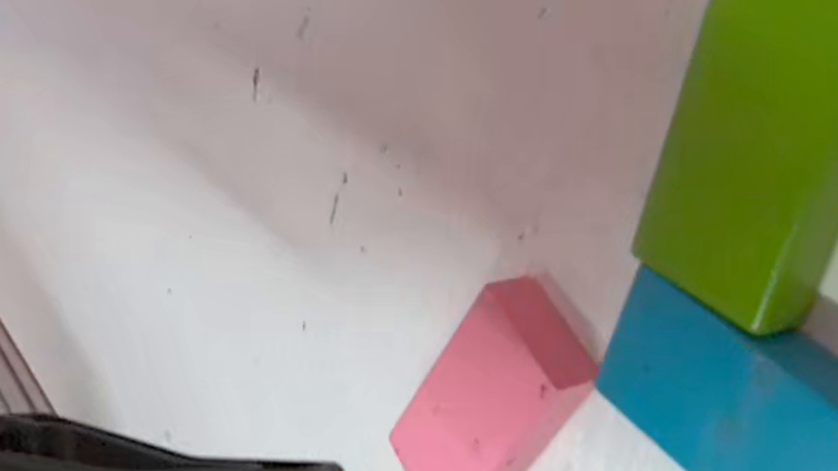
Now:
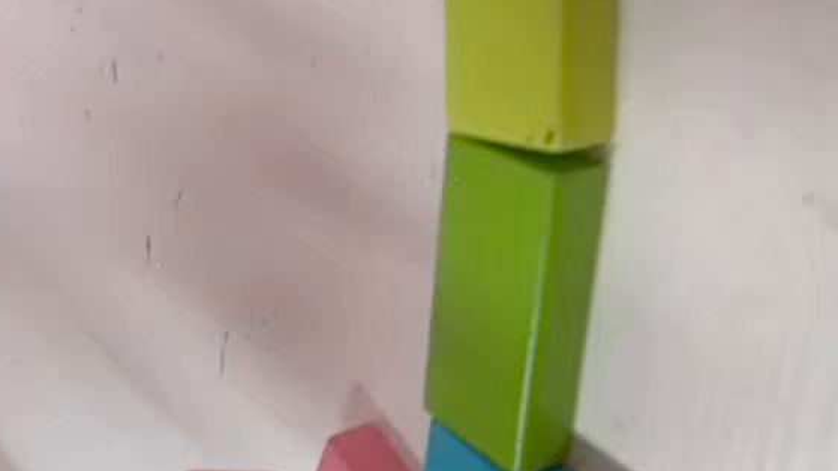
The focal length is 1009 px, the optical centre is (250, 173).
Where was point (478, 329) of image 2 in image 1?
[732, 163]
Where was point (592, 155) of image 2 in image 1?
out of view
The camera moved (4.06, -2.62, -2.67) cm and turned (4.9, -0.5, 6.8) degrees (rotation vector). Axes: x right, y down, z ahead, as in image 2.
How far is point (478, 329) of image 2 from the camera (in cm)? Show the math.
In image 1: (732, 163)
Lens distortion: small, but non-square pixels can throw off triangulation
Estimated depth ~ 20.4 cm
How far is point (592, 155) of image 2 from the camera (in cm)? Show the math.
In image 1: out of view, so can't triangulate
Estimated depth ~ 18.9 cm
